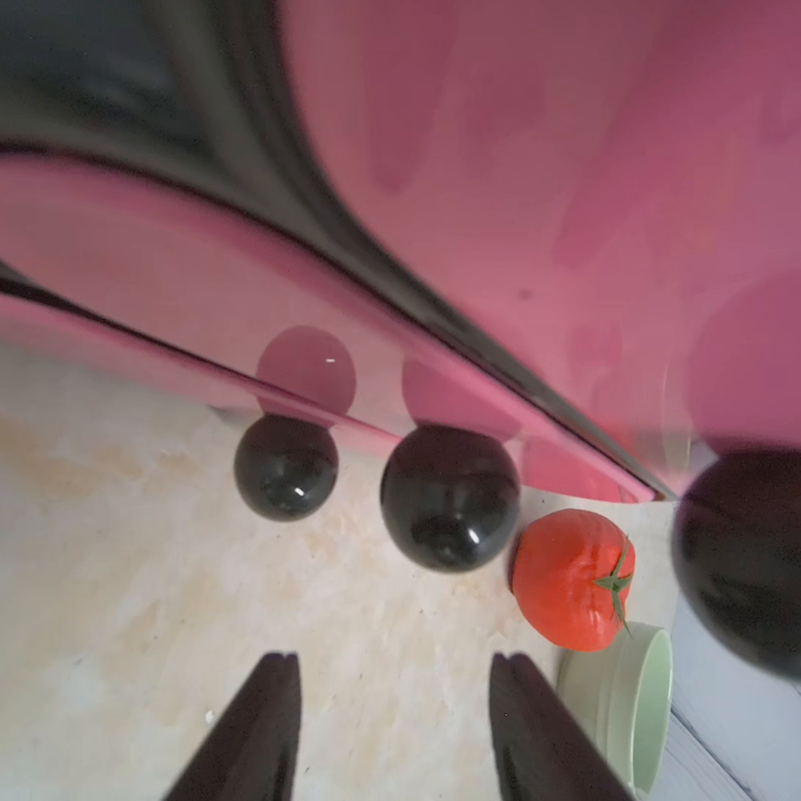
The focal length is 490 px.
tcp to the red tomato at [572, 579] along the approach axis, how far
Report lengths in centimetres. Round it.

about 14 centimetres

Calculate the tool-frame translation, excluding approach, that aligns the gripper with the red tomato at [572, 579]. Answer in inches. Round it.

4 inches right / 5 inches down

